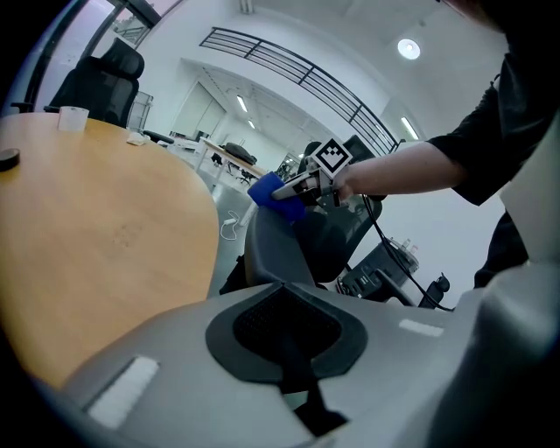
Depth to the point at (241, 229), please. The point at (241, 229) lies at roughly 174.1 cm from the camera.
So how far away from us is the cloth seen at (269, 190) in this picture? The z-distance from the camera to the cloth seen at (269, 190) is 30.4 cm.
Would the point at (345, 230) be farther from the viewpoint than the point at (360, 123)? Nope
Pick the nearer of the point at (337, 123) and the point at (323, 233). Of the point at (337, 123) and the point at (323, 233), the lower depth value goes to the point at (323, 233).
what's the real distance the cloth seen at (269, 190) to the point at (241, 229) Measured in 3D, the distance from the cloth seen at (269, 190) to the point at (241, 229) is 154.3 cm.
depth from camera for the point at (227, 191) The scene depth at the point at (227, 191) is 261.7 cm.
Estimate depth: the point at (177, 185). In this image, the depth of the point at (177, 185) is roughly 27.5 cm.
